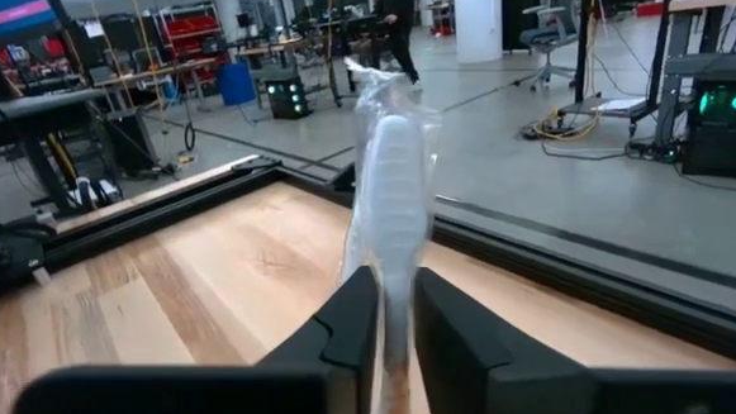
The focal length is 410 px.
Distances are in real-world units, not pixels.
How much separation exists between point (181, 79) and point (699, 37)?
19.716 ft

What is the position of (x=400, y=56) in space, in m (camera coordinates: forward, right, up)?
(5.063, 0.398, 1.842)

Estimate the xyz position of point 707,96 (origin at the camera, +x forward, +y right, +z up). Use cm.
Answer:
(221.6, 178.7, 58.0)

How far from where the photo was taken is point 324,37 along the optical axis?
196.83 inches

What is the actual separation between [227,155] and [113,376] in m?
4.183

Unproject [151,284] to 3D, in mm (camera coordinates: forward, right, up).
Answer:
(399, -215, -77)

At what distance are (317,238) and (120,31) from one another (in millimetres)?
6220

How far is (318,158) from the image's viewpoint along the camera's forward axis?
11.374 feet

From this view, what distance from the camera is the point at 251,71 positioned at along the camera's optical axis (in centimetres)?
578.7

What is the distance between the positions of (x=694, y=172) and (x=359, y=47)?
3.866 m

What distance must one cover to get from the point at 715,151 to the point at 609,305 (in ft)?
8.700

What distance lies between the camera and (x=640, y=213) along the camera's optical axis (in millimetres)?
2074

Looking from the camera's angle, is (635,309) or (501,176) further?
(501,176)

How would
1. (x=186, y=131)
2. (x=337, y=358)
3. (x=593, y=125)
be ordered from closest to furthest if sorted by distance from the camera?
(x=337, y=358), (x=593, y=125), (x=186, y=131)

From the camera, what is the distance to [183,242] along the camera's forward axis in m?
0.474

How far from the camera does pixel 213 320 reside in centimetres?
33.3

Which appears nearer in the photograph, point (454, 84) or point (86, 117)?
point (86, 117)

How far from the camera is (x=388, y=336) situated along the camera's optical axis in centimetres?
9.7

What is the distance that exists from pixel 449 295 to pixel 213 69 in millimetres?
6717

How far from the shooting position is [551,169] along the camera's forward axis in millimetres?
2686

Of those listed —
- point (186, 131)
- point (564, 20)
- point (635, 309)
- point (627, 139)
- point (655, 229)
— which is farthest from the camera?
point (186, 131)

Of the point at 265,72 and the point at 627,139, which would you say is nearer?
the point at 627,139

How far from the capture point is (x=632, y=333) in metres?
0.261
